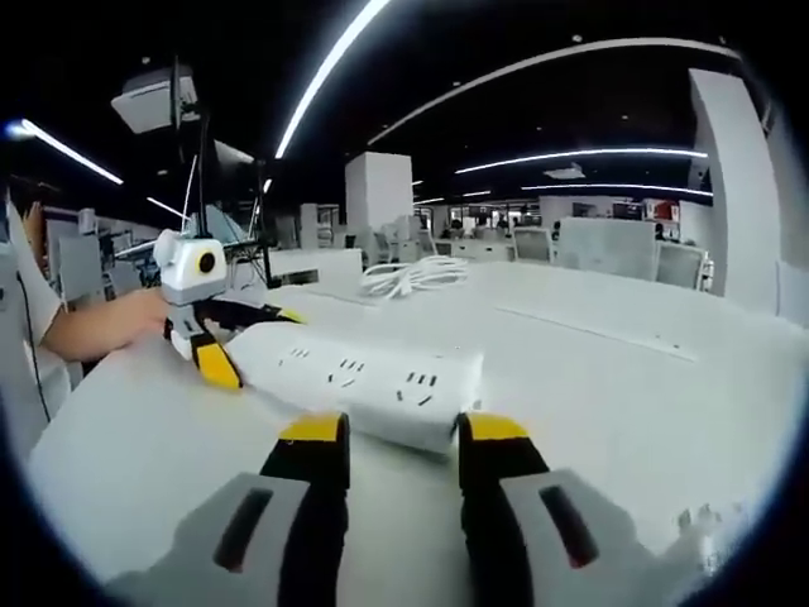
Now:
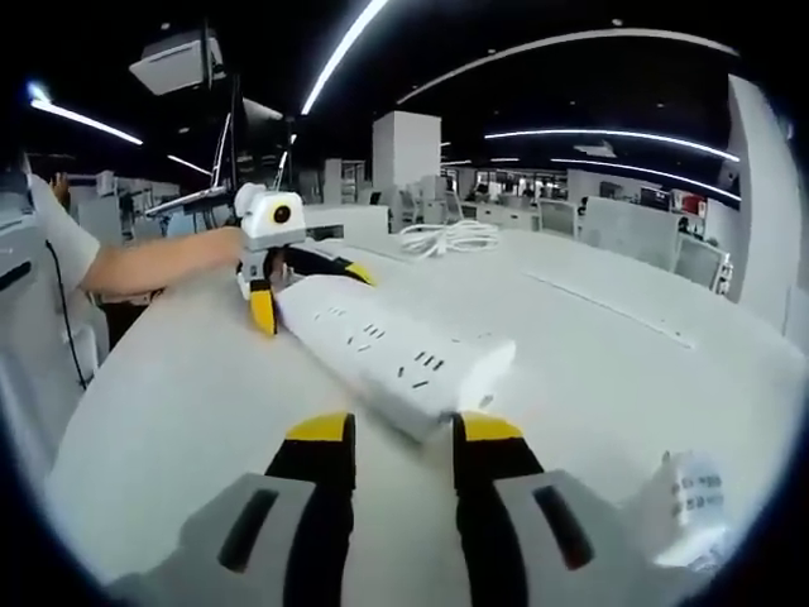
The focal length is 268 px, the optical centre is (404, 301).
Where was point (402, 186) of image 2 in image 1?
[377, 228]
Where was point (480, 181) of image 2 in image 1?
[454, 217]
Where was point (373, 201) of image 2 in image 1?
[348, 245]
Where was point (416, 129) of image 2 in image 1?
[387, 169]
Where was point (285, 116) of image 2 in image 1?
[256, 160]
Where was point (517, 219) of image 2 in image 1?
[492, 251]
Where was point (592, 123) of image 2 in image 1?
[559, 146]
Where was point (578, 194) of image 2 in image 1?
[551, 219]
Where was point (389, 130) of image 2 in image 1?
[362, 172]
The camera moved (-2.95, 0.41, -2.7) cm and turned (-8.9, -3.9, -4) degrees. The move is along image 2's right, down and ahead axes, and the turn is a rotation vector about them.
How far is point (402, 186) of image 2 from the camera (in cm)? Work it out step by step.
Same point in image 1: (377, 228)
Lens distortion: small
Corrected for the turn = (377, 228) rotated by (8.9, 3.9, 4) degrees = (401, 180)
Shift in y = 180 - 186 = -6 px, too small to triangulate
Estimated depth ≈ 413.3 cm
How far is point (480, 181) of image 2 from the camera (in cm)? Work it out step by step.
Same point in image 1: (454, 217)
Lens distortion: too large to triangulate
Estimated depth ≈ 475.7 cm
